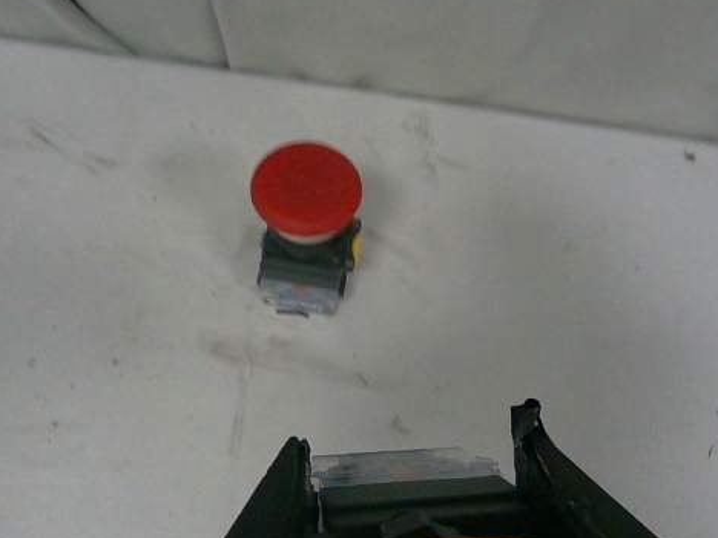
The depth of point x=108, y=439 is 23.6 cm.
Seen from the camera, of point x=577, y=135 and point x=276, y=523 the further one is point x=577, y=135.
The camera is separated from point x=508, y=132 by 32.7 cm.
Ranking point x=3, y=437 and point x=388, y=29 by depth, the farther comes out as point x=388, y=29.
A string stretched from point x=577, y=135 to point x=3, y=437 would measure 30.6 cm.
